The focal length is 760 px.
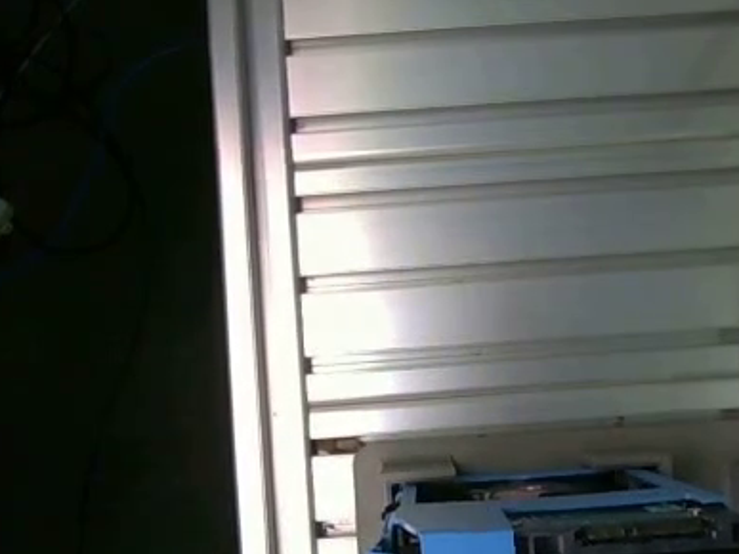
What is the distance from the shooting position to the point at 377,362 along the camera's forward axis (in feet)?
1.209

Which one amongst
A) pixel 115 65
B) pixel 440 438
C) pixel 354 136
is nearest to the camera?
pixel 440 438

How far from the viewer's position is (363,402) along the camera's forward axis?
14.44 inches

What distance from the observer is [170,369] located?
1.221 metres

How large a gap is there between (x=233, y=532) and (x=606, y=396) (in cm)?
95.1

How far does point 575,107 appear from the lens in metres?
0.378

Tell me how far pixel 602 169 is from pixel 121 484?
3.426ft

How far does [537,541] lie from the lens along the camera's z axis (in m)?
0.203

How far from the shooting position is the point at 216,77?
39.0 cm

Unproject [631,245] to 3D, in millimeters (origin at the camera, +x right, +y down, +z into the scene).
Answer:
(129, -16, 367)

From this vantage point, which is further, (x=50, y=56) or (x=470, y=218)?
(x=50, y=56)

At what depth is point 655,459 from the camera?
0.312 m

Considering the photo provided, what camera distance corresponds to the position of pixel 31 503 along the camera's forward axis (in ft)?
3.949

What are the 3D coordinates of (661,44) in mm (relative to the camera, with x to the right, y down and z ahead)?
(147, -116, 379)

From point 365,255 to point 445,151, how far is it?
65 millimetres

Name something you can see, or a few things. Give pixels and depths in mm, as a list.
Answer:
- disk [579,537]: 203 mm
- grey holder [579,442]: 352 mm

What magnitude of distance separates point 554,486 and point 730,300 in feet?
0.472

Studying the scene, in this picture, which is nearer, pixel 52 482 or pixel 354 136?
pixel 354 136
